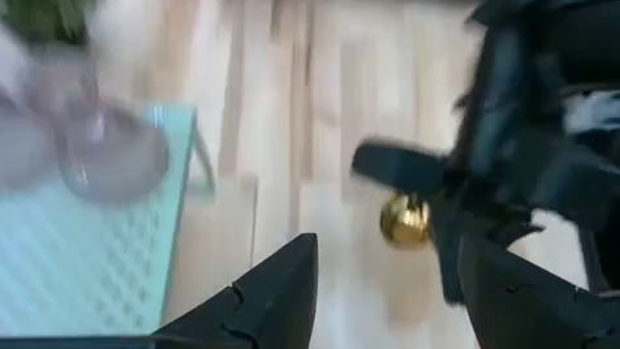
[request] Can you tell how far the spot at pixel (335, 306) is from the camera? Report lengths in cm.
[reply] 44.1
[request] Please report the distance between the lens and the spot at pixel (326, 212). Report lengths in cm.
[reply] 48.2
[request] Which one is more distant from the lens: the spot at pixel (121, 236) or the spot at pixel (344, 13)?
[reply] spot at pixel (344, 13)
